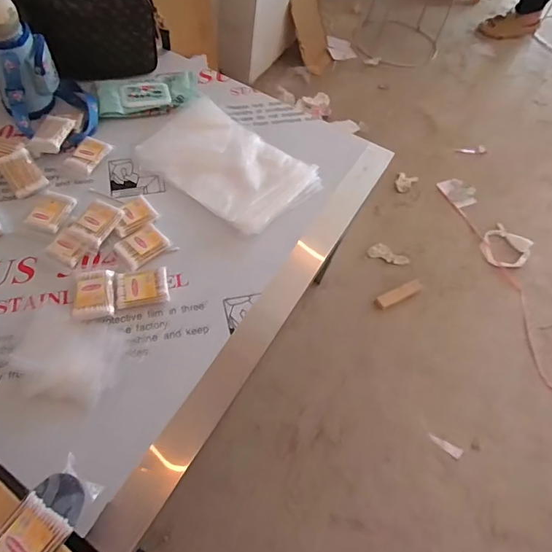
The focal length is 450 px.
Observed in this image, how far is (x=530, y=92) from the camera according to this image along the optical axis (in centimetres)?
185.2

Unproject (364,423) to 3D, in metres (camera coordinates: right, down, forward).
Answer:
(0.198, 0.338, 1.088)

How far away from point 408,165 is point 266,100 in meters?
0.798

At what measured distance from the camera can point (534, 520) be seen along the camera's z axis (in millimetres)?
1016

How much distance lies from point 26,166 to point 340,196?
21.15 inches

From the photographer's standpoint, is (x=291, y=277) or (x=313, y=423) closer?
(x=291, y=277)

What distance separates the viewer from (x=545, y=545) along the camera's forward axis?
0.996 m

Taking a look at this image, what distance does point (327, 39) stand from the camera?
1.794 m

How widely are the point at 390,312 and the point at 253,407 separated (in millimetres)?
453

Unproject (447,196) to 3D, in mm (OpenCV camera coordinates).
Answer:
(538, -257, 1507)

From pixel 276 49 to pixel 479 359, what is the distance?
124.7 centimetres

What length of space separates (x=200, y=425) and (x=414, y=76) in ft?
5.357

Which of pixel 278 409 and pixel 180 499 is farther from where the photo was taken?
pixel 278 409

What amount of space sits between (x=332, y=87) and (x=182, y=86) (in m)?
1.002

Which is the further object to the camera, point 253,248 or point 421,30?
point 421,30

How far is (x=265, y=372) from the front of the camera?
42.05 inches

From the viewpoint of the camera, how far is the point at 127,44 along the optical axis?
838 millimetres

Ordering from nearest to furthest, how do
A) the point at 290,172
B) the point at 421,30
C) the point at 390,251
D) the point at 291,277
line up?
the point at 291,277 < the point at 290,172 < the point at 390,251 < the point at 421,30

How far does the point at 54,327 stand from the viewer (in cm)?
59.1

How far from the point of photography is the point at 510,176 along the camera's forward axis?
156.4 centimetres

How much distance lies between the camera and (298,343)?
113.3 centimetres

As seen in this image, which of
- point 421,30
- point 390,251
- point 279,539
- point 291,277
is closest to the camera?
point 291,277

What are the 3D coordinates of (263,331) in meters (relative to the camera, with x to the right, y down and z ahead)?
(-0.021, 0.078, 0.649)
